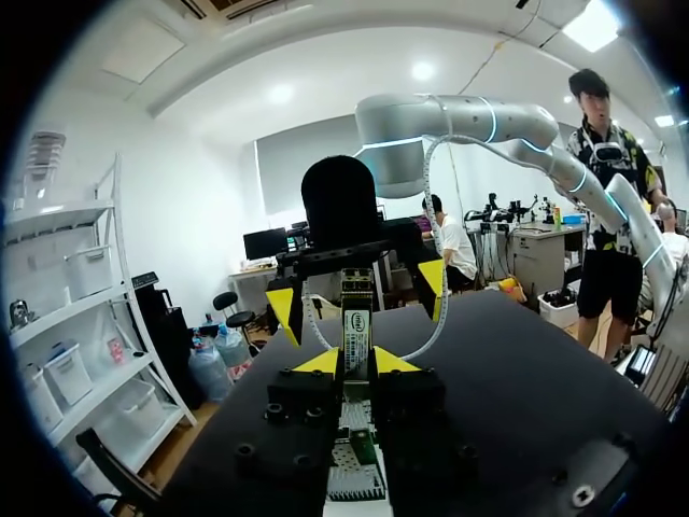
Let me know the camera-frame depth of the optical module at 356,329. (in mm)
The distance from the camera to the optical module at 356,329 is 120 millimetres.
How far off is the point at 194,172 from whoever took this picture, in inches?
The estimated depth of the point at 194,172 from the camera is 75.1 inches.
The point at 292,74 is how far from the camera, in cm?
Relative to the camera, the point at 292,74 sits at a depth of 158.4 centimetres.
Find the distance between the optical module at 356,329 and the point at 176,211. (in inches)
The distance of the optical module at 356,329 from the point at 176,211 is about 93.6 inches.
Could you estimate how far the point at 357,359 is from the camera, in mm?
The point at 357,359 appears at a camera distance of 116 millimetres.
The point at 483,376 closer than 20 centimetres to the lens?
No
